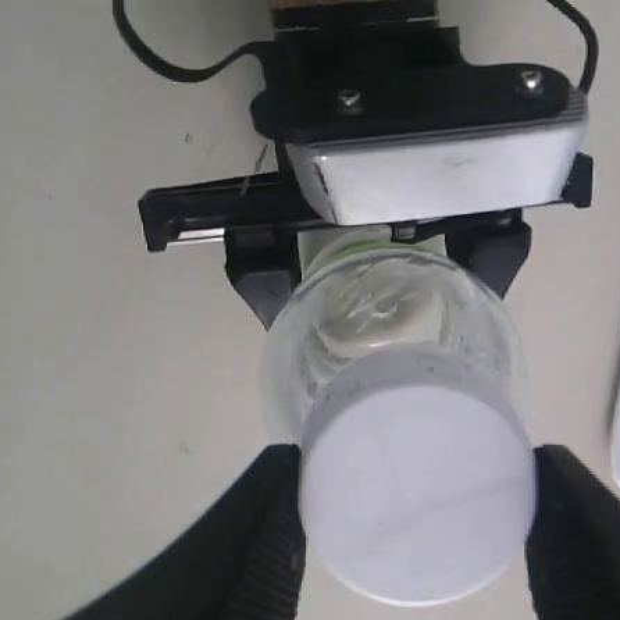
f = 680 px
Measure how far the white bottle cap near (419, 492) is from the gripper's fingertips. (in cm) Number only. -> 2.2
